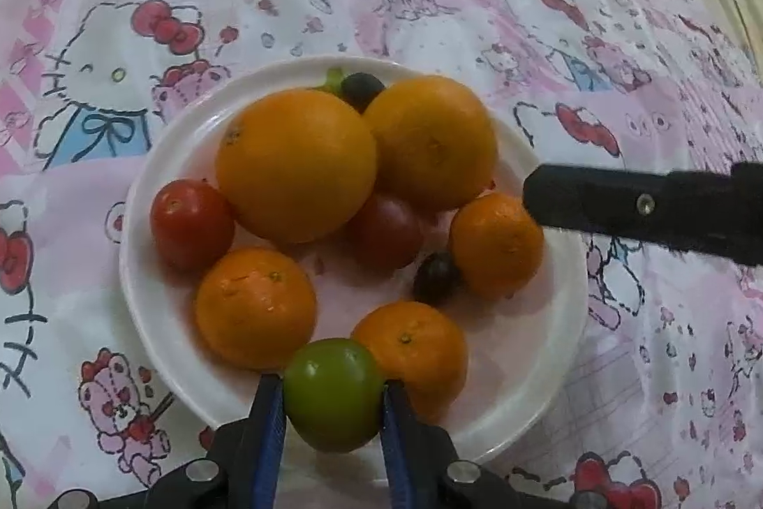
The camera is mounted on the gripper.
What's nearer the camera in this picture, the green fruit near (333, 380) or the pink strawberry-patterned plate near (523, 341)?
The green fruit.
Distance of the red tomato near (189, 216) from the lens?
Around 139 mm.
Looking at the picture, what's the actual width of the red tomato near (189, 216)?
Around 29 mm.
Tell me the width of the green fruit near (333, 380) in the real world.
Around 27 mm.
